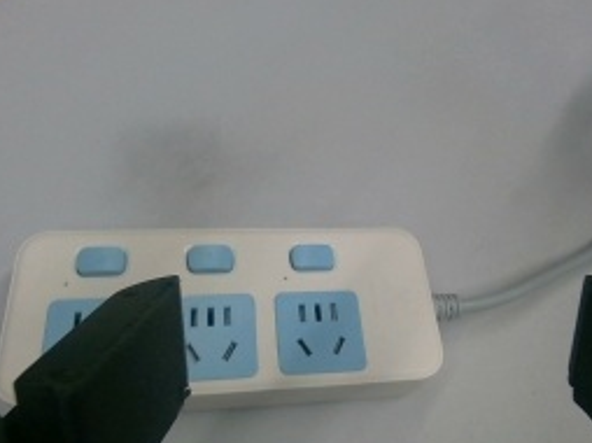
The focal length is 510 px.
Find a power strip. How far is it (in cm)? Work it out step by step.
Location: (311, 315)
Edge pixels: (216, 233), (218, 407)
Size in the image = sqrt((218 - 216)^2 + (407 - 233)^2) = 174 px
Actual size: about 7.2 cm
Depth = focal length * actual size / size in the image = 510 * 7.2 / 174 = 21.1 cm
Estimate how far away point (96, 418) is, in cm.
6.8
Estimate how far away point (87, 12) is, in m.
0.304
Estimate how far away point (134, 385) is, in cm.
7.9
